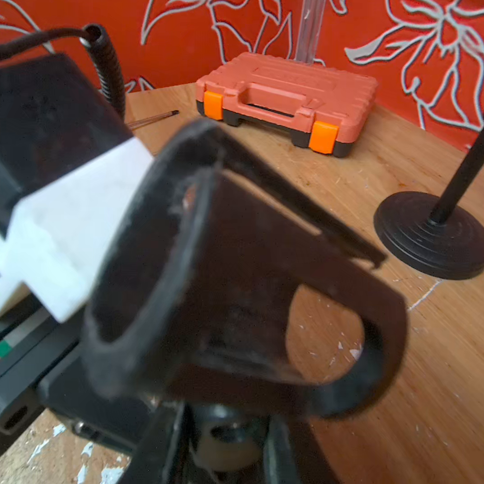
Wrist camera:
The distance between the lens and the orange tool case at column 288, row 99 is 18.6 inches.
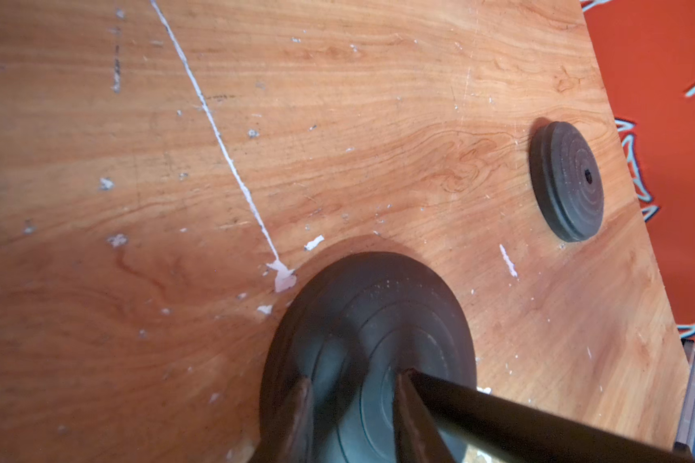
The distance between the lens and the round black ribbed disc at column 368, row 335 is 4.3 inches.
